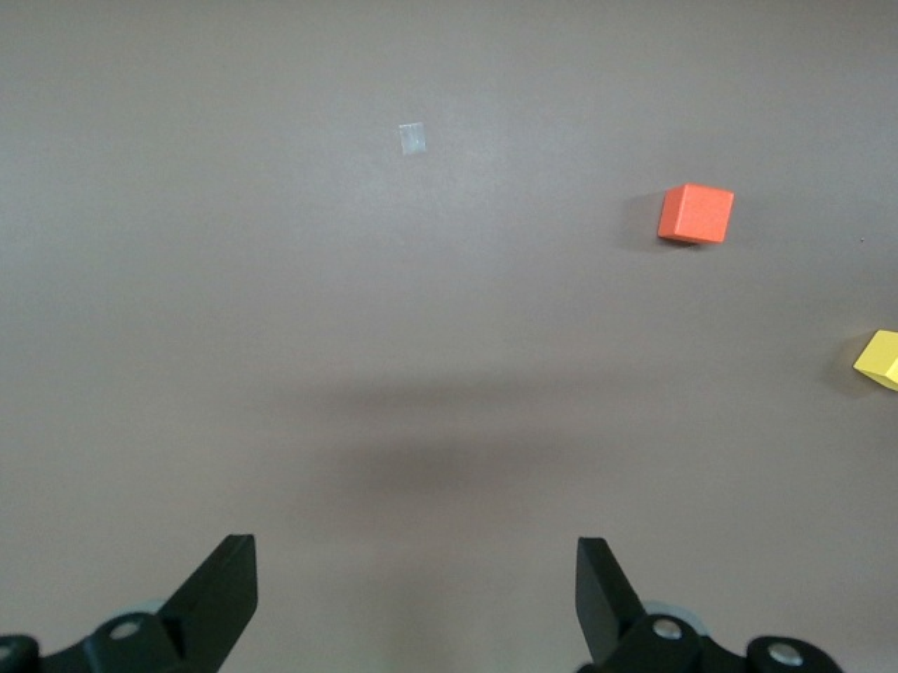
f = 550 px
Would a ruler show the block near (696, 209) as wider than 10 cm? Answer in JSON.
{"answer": false}

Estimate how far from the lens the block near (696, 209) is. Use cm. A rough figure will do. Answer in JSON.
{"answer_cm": 53}

